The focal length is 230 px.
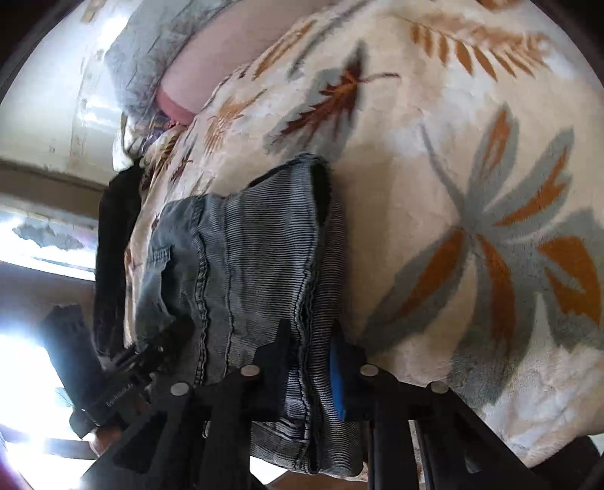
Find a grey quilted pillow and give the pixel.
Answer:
(150, 49)

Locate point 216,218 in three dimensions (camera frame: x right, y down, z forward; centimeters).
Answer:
(-6.2, -3.2, 15.0)

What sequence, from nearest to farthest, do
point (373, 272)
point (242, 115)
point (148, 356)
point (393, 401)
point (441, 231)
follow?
point (393, 401) → point (441, 231) → point (373, 272) → point (148, 356) → point (242, 115)

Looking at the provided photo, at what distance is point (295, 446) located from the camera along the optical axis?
101mm

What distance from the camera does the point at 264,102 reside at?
232 millimetres

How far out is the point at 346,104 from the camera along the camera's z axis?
0.147 m

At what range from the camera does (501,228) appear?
0.073 meters

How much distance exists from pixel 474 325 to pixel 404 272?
0.042 m

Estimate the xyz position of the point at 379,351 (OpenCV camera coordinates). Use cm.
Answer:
(3.5, 4.2, 10.3)

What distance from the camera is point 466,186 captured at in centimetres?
8.6

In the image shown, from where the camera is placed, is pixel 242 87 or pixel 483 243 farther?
pixel 242 87

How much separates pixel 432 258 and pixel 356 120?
11.1cm

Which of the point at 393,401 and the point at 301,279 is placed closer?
the point at 393,401

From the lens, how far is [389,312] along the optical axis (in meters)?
0.104

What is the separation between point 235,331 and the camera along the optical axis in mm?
140

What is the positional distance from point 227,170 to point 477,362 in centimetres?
28.4

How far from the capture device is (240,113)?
267 mm

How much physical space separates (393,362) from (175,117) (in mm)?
800
